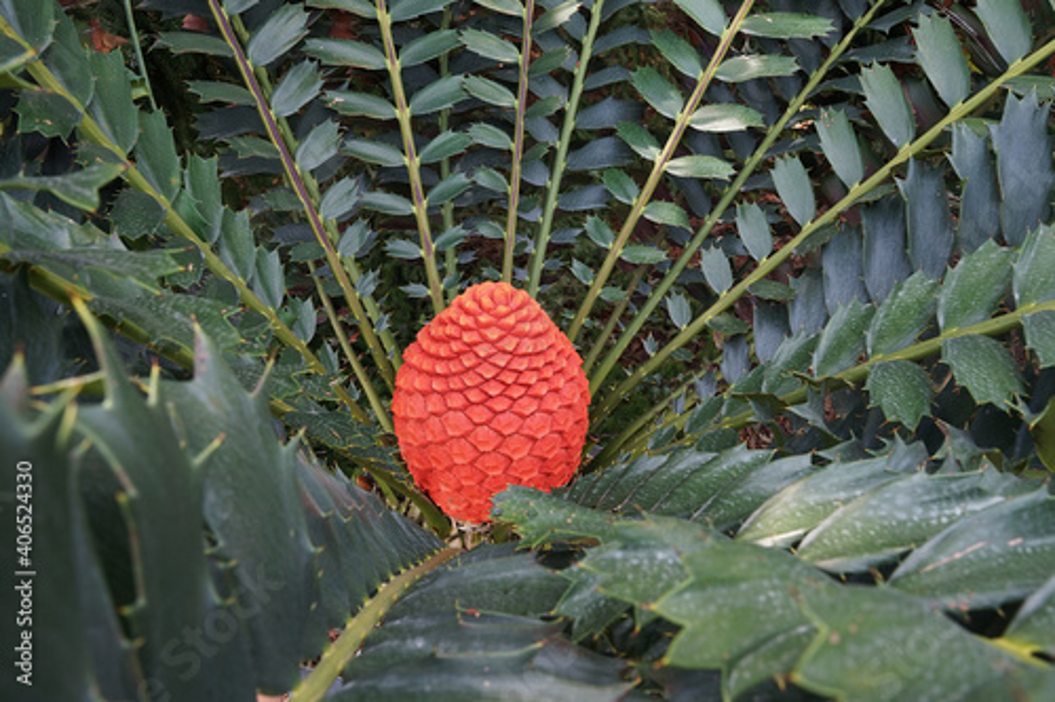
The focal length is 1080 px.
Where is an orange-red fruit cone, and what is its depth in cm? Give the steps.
Pixel: (490, 401)
Opposite edges: (467, 519), (513, 287)
Size in pixels = √((513 − 467)² + (519 − 287)²) = 237 px
Physical size ≈ 33.0 cm
Depth = focal length × physical size / size in pixels = 1080 × 33.0 / 237 = 150.4 cm
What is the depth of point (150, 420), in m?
0.754
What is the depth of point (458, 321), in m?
1.464
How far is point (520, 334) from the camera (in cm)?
147.0
